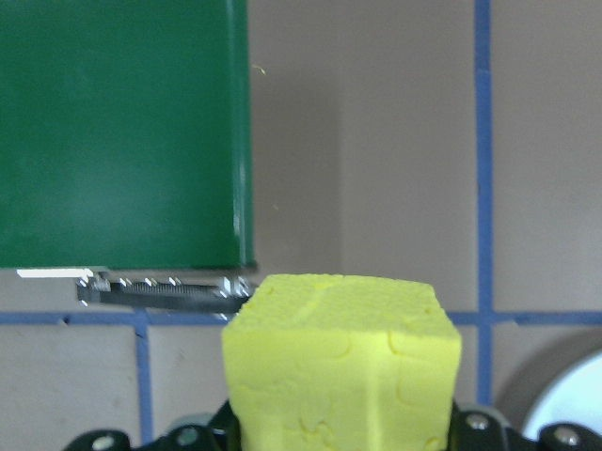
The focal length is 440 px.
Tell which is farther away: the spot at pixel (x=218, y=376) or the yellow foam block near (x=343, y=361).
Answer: the spot at pixel (x=218, y=376)
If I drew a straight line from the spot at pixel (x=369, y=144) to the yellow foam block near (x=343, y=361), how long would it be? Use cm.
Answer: ~20.5 centimeters
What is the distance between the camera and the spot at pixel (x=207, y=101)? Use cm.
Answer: ~23.5 centimeters
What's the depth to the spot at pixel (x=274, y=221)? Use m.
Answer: ~0.302 meters
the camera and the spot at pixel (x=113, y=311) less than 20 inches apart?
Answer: yes
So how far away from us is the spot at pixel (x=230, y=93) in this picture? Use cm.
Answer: ~23.3 centimeters
